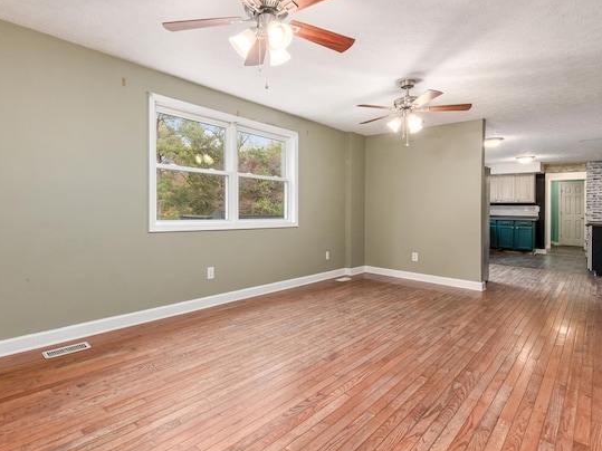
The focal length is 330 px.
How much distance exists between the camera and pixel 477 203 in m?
4.89

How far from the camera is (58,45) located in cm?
276

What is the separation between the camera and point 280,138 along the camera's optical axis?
4820 mm

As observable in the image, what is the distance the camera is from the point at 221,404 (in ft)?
6.34

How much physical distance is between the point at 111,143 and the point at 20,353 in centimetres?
187

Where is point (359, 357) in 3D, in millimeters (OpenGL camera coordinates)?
(449, -1023, -2566)

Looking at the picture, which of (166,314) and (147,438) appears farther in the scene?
(166,314)

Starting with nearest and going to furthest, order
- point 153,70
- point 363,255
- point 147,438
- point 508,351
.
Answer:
point 147,438 → point 508,351 → point 153,70 → point 363,255

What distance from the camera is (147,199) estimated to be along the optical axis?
3322mm

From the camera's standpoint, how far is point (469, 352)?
106 inches

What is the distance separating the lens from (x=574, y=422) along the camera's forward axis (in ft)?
5.84

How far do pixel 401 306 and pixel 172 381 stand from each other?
2689 millimetres

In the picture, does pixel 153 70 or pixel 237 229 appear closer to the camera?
pixel 153 70

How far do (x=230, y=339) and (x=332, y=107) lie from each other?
3.16 metres

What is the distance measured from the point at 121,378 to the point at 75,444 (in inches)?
25.3

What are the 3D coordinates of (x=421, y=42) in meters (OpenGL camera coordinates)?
(0.97, 1.47, -2.70)

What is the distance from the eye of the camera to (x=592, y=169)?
858 centimetres

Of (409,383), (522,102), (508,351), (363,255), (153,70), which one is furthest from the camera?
(363,255)

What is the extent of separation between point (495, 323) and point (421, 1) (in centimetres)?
299

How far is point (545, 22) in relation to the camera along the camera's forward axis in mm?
2394

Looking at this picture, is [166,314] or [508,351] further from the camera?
[166,314]

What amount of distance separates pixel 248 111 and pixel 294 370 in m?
3.19

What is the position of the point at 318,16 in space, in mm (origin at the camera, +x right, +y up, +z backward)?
(128, 1495, -2397)
